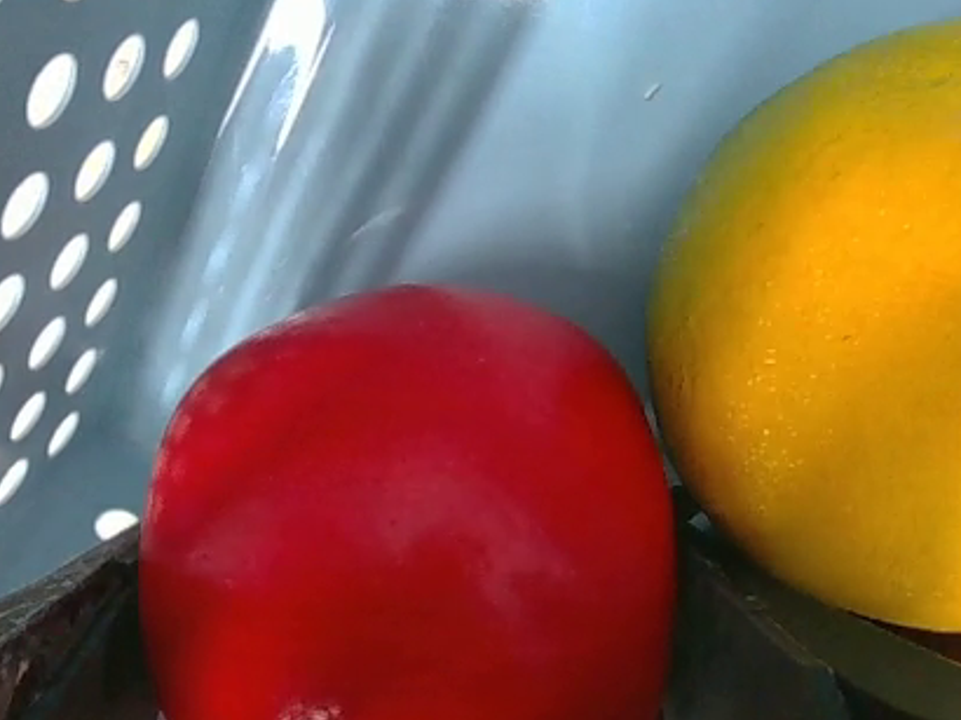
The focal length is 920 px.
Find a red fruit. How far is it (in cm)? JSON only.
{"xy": [409, 521], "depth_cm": 10.4}
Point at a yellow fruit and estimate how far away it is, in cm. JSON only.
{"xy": [919, 334], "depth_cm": 9.3}
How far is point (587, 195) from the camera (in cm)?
14.9
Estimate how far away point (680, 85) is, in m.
0.138
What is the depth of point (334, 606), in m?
0.104
